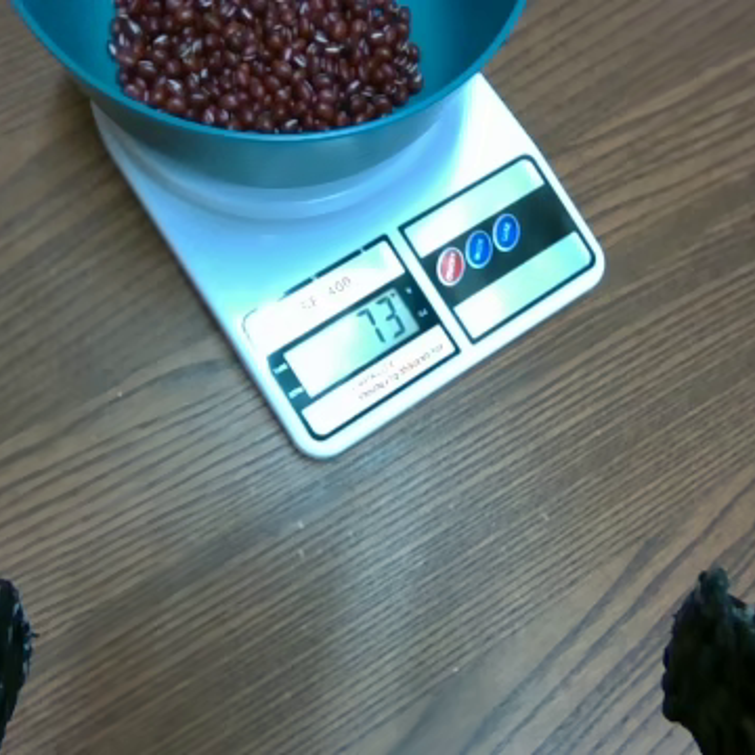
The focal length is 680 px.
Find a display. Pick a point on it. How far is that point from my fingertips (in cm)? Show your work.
Where the fingertips would meet: pixel (355, 620), depth ≈ 9.5 cm
Display: pixel (380, 326), depth ≈ 26.6 cm
Ahead = object depth − fingertip depth = 26.6 − 9.5 = 17.1 cm
Right of the fingertips ≈ 0.8 cm
Down from the fingertips ≈ -5.4 cm
Distance = √(ahead² + right² + down²) = √(17.1² + 0.8² + (-5.4)²) = 18.0 cm
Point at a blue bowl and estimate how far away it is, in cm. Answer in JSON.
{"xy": [235, 160], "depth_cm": 20.8}
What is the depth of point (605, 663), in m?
0.264
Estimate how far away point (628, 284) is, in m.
0.302
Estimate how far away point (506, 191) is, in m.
0.282
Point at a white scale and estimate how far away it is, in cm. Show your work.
Location: (374, 275)
Opposite edges: (200, 292), (501, 101)
Size in the image = √((501 − 200)² + (292 − 101)²) = 356 px
Physical size ≈ 15.1 cm
Depth = focal length × physical size ÷ size in the image = 680 × 15.1 ÷ 356 = 28.8 cm
